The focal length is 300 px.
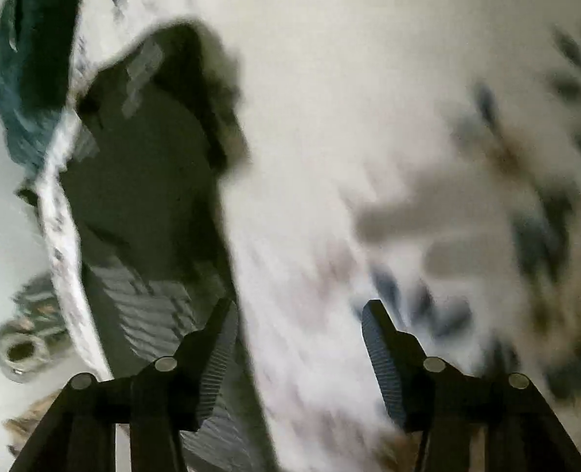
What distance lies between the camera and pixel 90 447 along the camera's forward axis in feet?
0.151

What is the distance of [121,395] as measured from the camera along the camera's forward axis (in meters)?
0.065

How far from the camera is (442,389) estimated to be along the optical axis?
6.4 cm

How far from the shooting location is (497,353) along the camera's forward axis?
0.415ft

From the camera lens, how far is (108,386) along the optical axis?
0.067 metres

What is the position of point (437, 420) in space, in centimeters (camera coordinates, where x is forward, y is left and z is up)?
(5.4, -3.3, -4.3)

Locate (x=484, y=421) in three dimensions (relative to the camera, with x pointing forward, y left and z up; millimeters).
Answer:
(56, -51, -50)

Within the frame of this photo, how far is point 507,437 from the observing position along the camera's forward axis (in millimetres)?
45

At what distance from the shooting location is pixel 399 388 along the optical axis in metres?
0.071

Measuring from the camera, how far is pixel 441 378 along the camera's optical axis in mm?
68

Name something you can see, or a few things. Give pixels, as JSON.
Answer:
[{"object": "dark green cloth", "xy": [40, 44]}]
